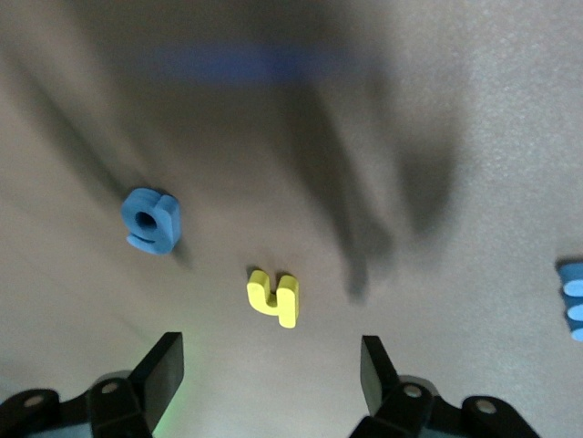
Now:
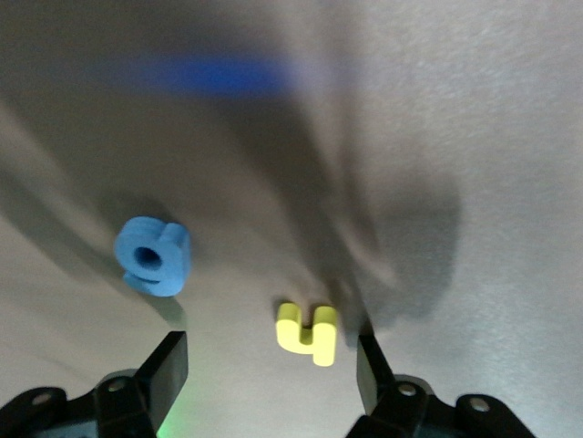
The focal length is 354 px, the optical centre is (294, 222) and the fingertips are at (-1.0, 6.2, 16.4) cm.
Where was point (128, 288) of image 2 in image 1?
[131, 244]
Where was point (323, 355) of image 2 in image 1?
[287, 317]
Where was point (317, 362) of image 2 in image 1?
[282, 324]
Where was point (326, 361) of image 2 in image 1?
[289, 323]
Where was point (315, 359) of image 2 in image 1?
[280, 320]
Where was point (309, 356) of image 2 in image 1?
[275, 317]
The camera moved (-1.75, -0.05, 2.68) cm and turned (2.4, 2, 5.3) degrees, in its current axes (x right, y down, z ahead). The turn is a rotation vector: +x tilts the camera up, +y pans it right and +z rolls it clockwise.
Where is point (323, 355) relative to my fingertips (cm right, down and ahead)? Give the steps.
Same point in image 1: (287, 317)
Lens distortion: small
With the camera's turn undone = (287, 317) rotated by (-2.4, -2, -5.3) degrees = (284, 334)
Parallax in x = 284 - 323 = -39 px
Pixels from centre = 284 - 294 = -10 px
Depth = (focal length * move right - pixels from centre * move ahead) / parallax = (354 * (-1.75) - (-10) * 2.68) / (-39) = (-619.5 - (-26.8)) / (-39) = -592.7 / (-39) = 15.2 cm
Right of the camera = (x - centre x) * depth / focal length = (323 - 294) * 15.2 / 354 = 1.2 cm
Down from the camera = (y - centre y) * depth / focal length = (355 - 222) * 15.2 / 354 = 5.7 cm
Offset = (right, down, depth) - fingertips = (1.2, 5.7, 15.2) - (-1.0, 6.2, 16.4) = (2.2, -0.5, -1.2) cm
Between the fingers? maybe
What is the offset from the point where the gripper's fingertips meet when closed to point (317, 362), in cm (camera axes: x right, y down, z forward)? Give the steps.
Same point in image 1: (282, 324)
Lens distortion: small
With the camera's turn undone = (282, 324) rotated by (-2.4, -2, -5.3) degrees = (280, 342)
Parallax in x = 280 - 317 = -37 px
Pixels from centre = 280 - 294 = -14 px
Depth = (focal length * move right - pixels from centre * move ahead) / parallax = (354 * (-1.75) - (-14) * 2.68) / (-37) = (-619.5 - (-37.52)) / (-37) = -581.98 / (-37) = 15.7 cm
Right of the camera = (x - centre x) * depth / focal length = (317 - 294) * 15.7 / 354 = 1.0 cm
Down from the camera = (y - centre y) * depth / focal length = (362 - 222) * 15.7 / 354 = 6.2 cm
Offset = (right, down, depth) - fingertips = (1.0, 6.2, 15.7) - (-1.0, 6.2, 16.4) = (2.0, 0.0, -0.7) cm
Between the fingers? maybe
